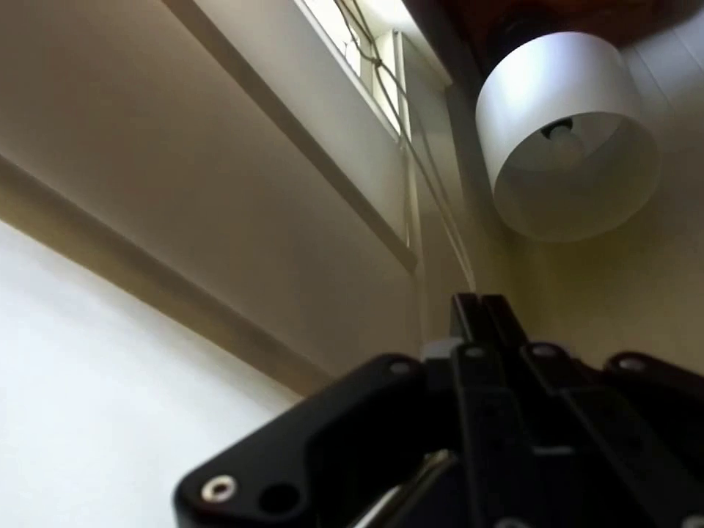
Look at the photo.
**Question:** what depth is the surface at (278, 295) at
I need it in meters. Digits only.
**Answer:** 0.392

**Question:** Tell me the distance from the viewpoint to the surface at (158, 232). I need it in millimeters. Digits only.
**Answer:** 318

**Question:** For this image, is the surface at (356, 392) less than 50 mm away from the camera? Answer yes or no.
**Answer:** no

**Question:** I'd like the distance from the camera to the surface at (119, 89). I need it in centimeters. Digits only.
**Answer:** 33.8

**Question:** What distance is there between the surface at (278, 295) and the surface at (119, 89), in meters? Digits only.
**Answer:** 0.166

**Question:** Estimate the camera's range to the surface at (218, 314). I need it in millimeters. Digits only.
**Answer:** 333

